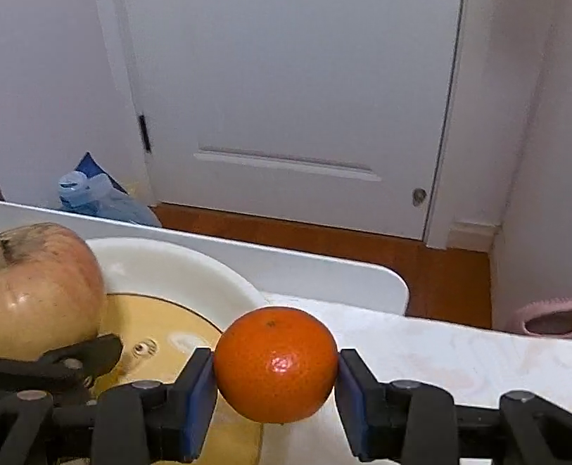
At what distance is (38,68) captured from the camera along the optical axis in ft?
3.141

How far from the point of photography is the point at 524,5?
2.933ft

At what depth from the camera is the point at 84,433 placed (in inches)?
3.43

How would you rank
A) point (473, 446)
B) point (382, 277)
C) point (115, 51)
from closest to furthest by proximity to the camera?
point (473, 446) < point (382, 277) < point (115, 51)

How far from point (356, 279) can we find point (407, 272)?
3.574 ft

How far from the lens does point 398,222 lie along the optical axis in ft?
4.469

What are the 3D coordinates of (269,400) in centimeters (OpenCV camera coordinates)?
(-0.4, 4.1, 12.4)

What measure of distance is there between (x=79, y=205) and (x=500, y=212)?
3.241ft

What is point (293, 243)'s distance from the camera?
4.587ft

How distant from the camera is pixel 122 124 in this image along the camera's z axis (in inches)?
52.20

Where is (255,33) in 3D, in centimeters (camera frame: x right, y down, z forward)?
(-6.6, -43.6, 109.1)

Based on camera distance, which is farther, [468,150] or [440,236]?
[440,236]

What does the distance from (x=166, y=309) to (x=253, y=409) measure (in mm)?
161

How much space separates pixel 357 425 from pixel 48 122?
1.100 metres

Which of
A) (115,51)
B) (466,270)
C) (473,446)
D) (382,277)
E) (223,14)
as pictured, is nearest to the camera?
(473,446)

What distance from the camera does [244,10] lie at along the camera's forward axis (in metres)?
1.059

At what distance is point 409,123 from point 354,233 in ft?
1.254

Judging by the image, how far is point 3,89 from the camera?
0.871 m

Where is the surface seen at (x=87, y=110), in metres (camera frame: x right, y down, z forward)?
(-0.472, -0.293, 1.169)

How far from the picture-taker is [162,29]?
1127 mm

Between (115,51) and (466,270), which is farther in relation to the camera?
(466,270)

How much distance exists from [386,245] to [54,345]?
4.112 feet

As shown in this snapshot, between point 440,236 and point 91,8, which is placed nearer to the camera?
point 91,8
